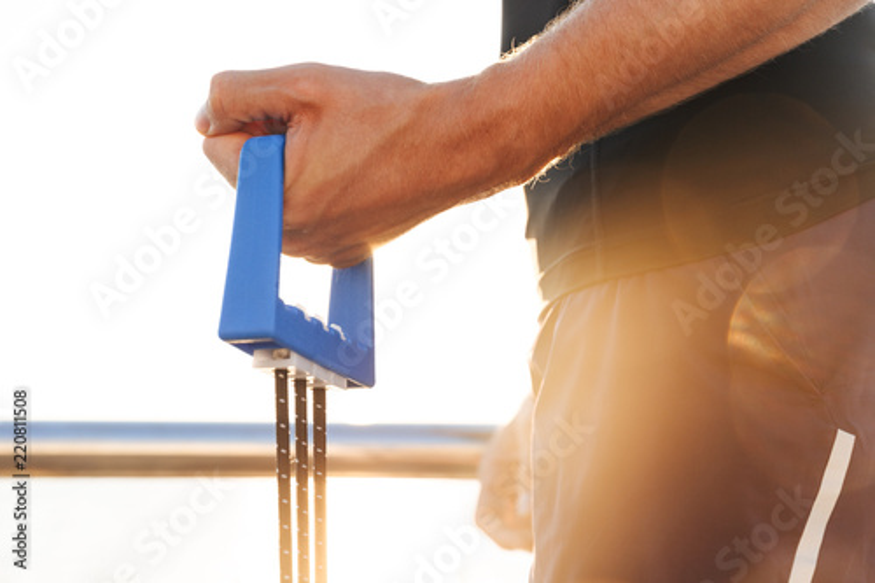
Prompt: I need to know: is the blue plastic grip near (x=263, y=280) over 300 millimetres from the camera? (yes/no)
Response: yes

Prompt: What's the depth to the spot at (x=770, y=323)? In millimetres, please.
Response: 559 millimetres or so.

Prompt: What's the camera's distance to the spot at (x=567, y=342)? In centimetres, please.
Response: Around 61.4 centimetres.

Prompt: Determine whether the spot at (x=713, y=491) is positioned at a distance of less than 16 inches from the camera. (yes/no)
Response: no

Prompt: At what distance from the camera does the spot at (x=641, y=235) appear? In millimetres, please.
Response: 586 millimetres from the camera.

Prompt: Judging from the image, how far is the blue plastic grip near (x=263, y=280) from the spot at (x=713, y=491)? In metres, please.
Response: That's roughly 0.217 metres.

